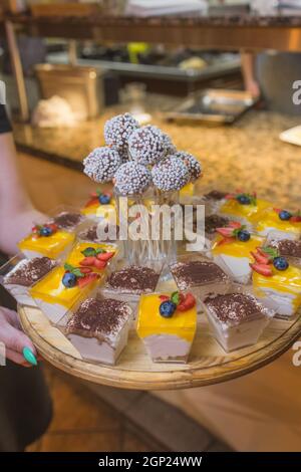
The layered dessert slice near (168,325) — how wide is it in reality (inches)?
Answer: 2.1
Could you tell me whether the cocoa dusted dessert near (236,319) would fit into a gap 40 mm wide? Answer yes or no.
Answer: No.
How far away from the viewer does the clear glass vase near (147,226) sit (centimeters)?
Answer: 74.5
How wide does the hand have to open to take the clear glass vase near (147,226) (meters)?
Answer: 0.072
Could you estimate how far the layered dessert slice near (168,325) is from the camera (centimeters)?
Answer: 65.1
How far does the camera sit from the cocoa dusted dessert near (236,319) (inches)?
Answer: 25.8
